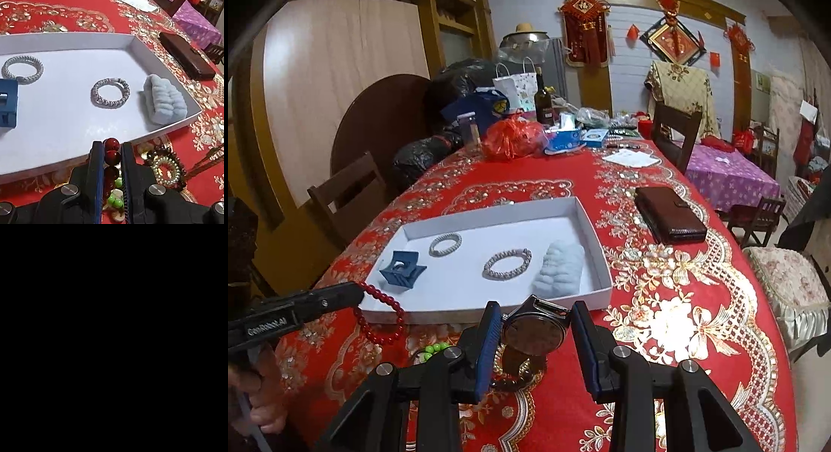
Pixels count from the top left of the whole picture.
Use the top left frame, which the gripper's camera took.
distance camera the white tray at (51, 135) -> Approximately 241mm
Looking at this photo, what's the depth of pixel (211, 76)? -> Approximately 475mm
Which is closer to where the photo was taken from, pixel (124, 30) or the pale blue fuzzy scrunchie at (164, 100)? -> The pale blue fuzzy scrunchie at (164, 100)
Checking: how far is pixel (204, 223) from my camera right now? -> Approximately 64mm
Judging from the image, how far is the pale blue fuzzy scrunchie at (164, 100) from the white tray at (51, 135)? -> Approximately 162mm
